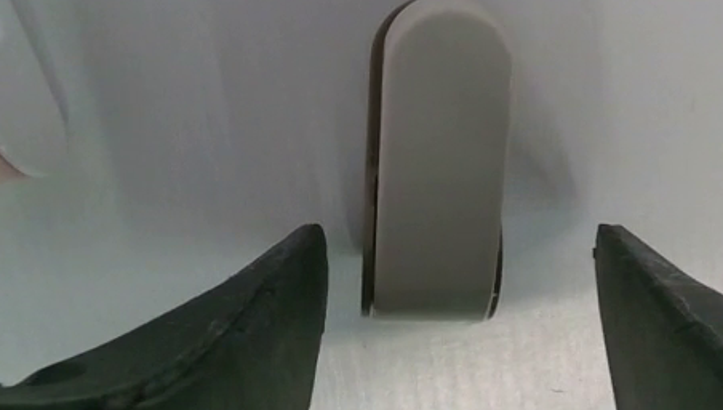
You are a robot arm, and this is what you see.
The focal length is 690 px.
How far is the surface at <474, 32> away from the surface at <519, 321>?
A. 1.7 cm
B. 3.5 cm
C. 7.4 cm
D. 15.4 cm
Answer: C.
I'd like the distance from the camera to the surface at <122, 24>.
A. 14.8 cm
B. 8.3 cm
Answer: A.
Need depth of the surface at <21, 237> from the camera.
A. 7.4 cm
B. 15.9 cm
C. 3.4 cm
D. 34.2 cm
Answer: B.
Say which is more distant from the camera: the surface at <43, 183> or the surface at <474, 32>.
A. the surface at <43, 183>
B. the surface at <474, 32>
Answer: A.
What distance separates the surface at <122, 247> from the camera?
A. 45.8 cm
B. 27.0 cm
C. 15.9 cm
Answer: C.
The surface at <472, 329> is how far from the camera?
A. 16.2 cm
B. 34.9 cm
Answer: A.
